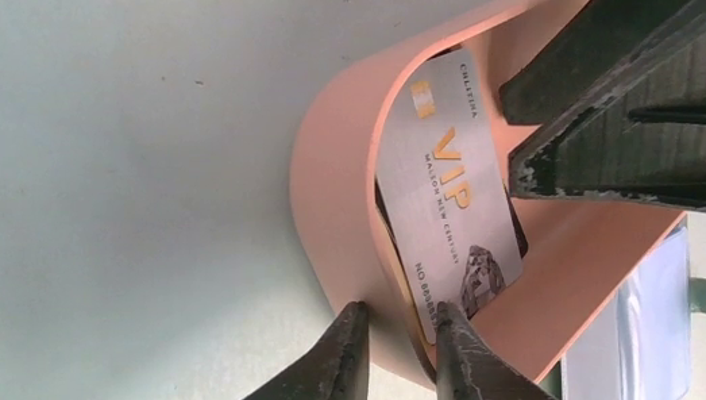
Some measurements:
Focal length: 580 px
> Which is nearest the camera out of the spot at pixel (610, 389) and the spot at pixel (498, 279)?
the spot at pixel (498, 279)
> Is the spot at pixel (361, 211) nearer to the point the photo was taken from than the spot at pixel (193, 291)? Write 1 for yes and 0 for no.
1
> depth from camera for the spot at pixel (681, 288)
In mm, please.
about 288mm
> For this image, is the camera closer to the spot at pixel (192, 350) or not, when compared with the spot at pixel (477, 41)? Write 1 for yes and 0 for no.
1
